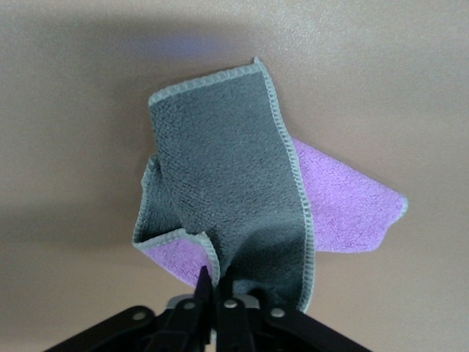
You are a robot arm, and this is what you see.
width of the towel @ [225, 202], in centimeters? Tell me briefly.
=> 8.7 centimeters, roughly.
